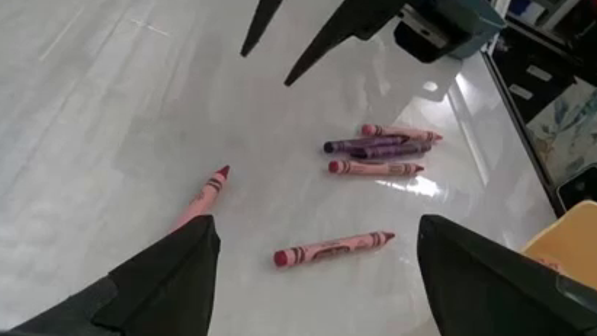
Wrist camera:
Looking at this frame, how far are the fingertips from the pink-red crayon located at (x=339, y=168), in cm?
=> roughly 23.4 centimetres
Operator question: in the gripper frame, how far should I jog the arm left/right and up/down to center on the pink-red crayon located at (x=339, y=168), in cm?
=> right 3.6 centimetres, down 6.8 centimetres
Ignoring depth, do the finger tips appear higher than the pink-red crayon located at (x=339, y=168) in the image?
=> no
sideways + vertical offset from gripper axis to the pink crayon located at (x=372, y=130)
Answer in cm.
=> right 7.1 centimetres, down 5.8 centimetres
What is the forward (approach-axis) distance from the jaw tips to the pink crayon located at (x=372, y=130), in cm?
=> roughly 28.3 centimetres
